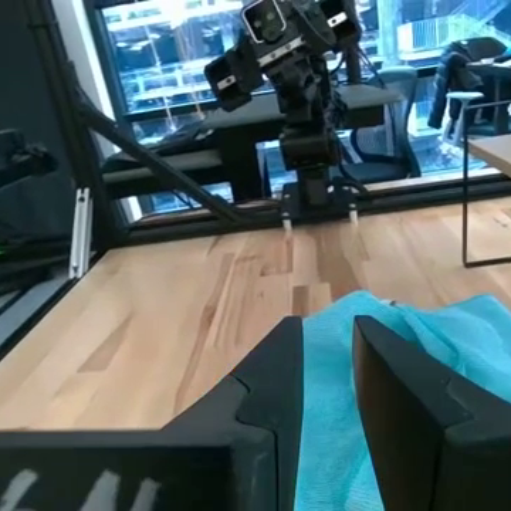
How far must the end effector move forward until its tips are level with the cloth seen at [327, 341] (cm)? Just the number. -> 21.6
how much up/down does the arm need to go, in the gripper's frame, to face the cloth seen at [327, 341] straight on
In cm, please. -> 13.2 down
